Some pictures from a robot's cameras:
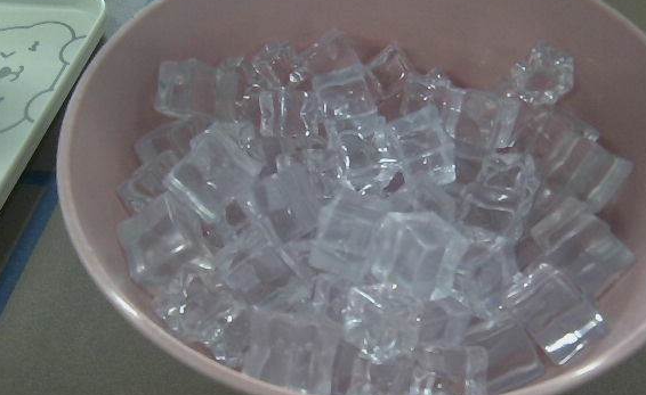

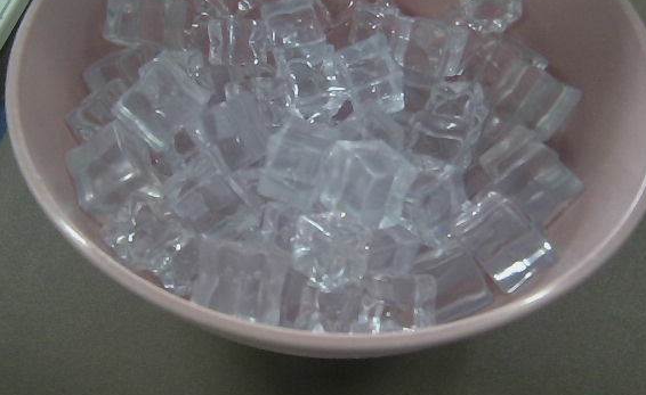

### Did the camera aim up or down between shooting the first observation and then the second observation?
down

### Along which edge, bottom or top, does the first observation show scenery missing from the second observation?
top

